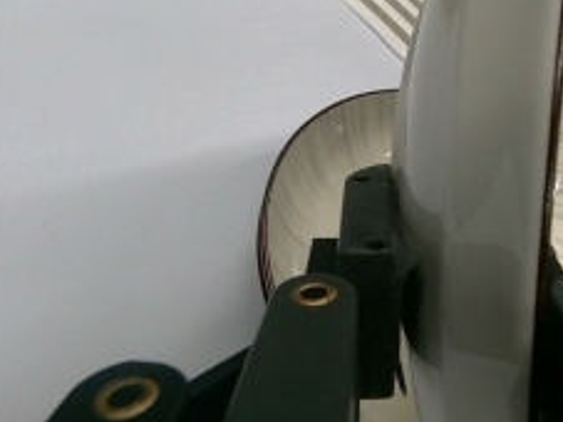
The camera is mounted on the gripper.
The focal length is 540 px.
From where this photo was taken, how far away is the point at [400, 65], in mm?
=> 326 mm
Need depth of the point at [194, 85] from the camera. [mm]
=> 263 mm
I want to know how far the point at [58, 115] is from the camera. [mm]
=> 230 mm
Estimate, in the real 3D scene, the distance from the point at [400, 65] to the point at [58, 115]. [mm]
=> 195 mm
What's the distance to the point at [192, 343] from the camera position, in mm?
=> 182 mm
The point at [169, 309]: more than 100 mm from the lens or not?
=> Yes
What's the camera depth reading for the point at [18, 341], in mm?
=> 171 mm
Please report the distance between the lens and the point at [26, 227]. [mm]
=> 195 mm
